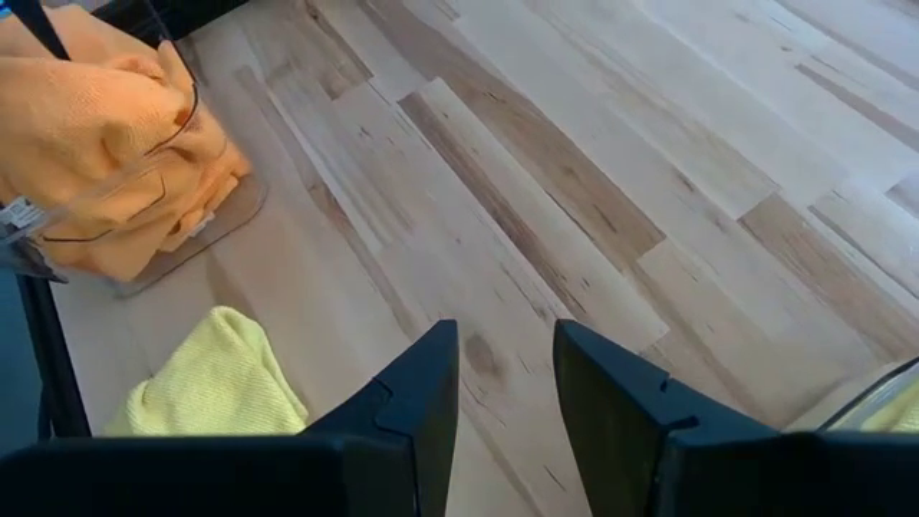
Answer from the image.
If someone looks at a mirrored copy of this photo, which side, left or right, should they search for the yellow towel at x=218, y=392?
Right
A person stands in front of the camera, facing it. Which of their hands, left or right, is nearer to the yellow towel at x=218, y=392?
Right
